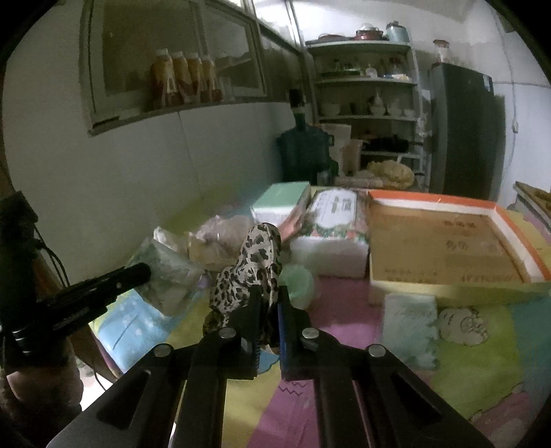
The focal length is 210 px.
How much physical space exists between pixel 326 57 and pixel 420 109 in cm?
106.5

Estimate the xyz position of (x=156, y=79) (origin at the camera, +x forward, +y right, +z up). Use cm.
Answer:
(37.0, -29.1, 39.5)

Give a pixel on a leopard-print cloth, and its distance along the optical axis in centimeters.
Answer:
(251, 272), 12.7 centimeters

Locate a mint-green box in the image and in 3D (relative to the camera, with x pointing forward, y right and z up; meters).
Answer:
[282,203], at (0.272, 0.014, 0.041)

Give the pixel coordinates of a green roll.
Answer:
(298, 281)

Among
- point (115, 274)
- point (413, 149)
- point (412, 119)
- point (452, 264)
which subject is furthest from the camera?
point (413, 149)

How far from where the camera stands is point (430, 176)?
1668 mm

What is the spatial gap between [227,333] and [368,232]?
187mm

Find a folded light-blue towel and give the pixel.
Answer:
(409,327)

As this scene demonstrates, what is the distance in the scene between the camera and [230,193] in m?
0.555

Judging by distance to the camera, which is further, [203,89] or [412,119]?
[412,119]

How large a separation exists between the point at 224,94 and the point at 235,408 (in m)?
0.795

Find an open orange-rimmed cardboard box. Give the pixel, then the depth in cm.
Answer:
[447,248], 22.0 cm

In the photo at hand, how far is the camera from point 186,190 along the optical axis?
20.68 inches

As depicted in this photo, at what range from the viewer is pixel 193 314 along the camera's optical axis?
0.222 metres

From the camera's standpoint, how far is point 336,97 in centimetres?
170.5

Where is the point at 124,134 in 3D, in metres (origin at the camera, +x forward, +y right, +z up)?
(0.331, -0.311, 0.212)

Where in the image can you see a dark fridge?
(461, 131)

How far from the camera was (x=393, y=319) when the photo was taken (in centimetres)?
14.3

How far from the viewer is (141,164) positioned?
388 mm

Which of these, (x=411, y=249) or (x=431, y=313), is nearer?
(x=431, y=313)

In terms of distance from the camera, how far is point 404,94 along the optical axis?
1401 millimetres

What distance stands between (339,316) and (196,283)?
136mm
